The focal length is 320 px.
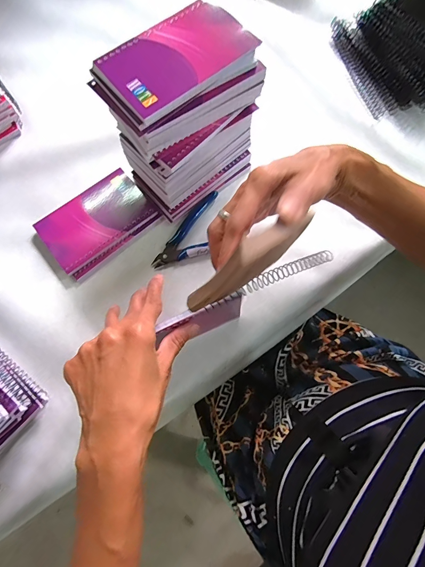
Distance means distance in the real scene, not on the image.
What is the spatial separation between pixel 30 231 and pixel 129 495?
1.087ft

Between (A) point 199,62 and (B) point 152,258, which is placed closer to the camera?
(A) point 199,62

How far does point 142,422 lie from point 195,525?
1.089 metres

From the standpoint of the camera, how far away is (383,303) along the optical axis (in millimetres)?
1441

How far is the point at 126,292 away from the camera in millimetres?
374

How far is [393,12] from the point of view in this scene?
44.6 cm

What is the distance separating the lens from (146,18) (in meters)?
0.490

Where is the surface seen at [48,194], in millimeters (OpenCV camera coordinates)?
(-216, -115, 411)

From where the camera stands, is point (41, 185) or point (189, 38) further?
point (41, 185)

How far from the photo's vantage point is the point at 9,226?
39.6cm

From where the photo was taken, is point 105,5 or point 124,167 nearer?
point 124,167

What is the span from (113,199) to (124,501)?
0.322 metres

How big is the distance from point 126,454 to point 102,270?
0.233 m

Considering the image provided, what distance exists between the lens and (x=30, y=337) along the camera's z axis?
0.351 m

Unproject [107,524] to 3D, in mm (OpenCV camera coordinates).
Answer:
(-68, 155, 198)

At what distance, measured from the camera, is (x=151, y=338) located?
9.51 inches

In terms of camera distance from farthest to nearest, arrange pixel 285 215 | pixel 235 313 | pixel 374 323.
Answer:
1. pixel 374 323
2. pixel 235 313
3. pixel 285 215

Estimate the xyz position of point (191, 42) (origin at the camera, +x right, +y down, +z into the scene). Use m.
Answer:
(-0.019, -0.216, 0.292)

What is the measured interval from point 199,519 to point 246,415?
2.838ft

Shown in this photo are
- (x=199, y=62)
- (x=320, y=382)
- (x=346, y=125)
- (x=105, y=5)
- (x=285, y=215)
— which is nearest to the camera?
(x=285, y=215)

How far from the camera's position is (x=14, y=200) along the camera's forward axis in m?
0.409

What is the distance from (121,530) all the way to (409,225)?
34.4 cm

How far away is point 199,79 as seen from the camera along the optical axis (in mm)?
283
